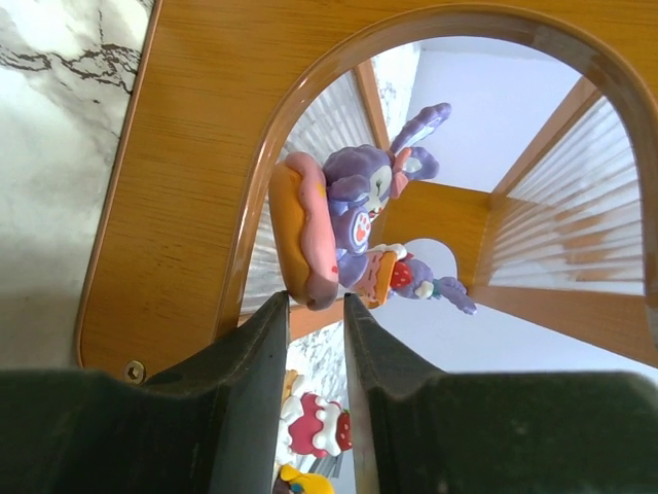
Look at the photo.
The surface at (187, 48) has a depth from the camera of 10.7 centimeters.
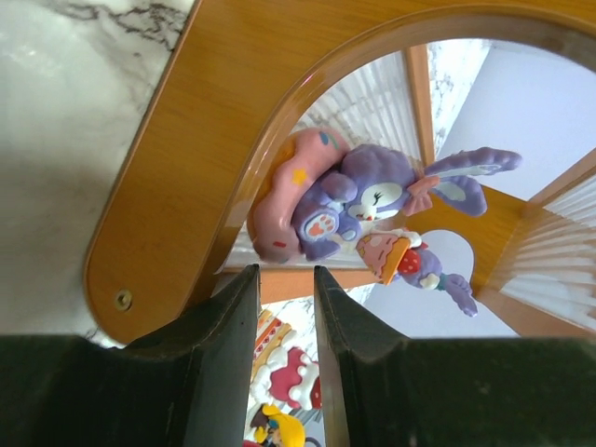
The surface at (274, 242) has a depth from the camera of 13.8 centimeters.
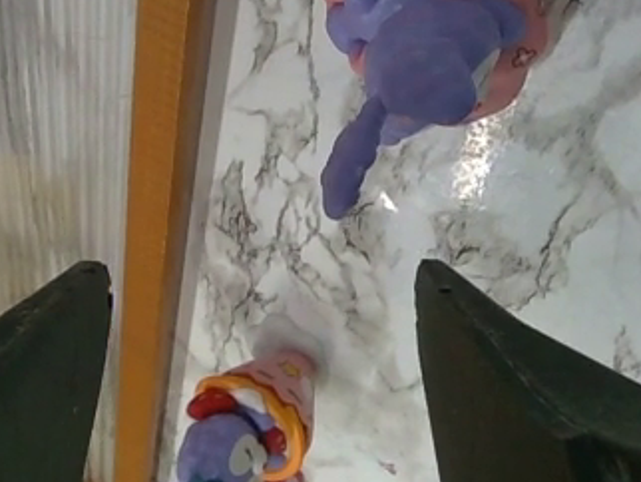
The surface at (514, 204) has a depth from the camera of 24.1 centimeters.
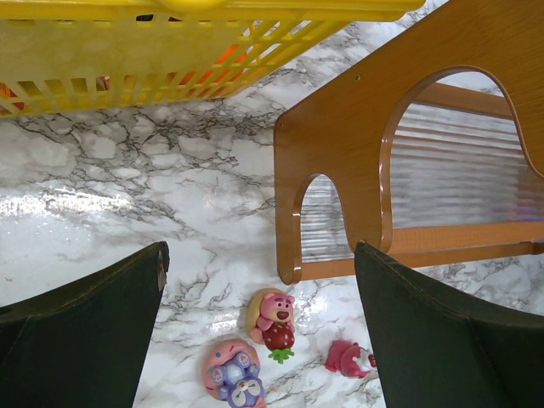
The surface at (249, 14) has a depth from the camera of 14.6 centimeters.
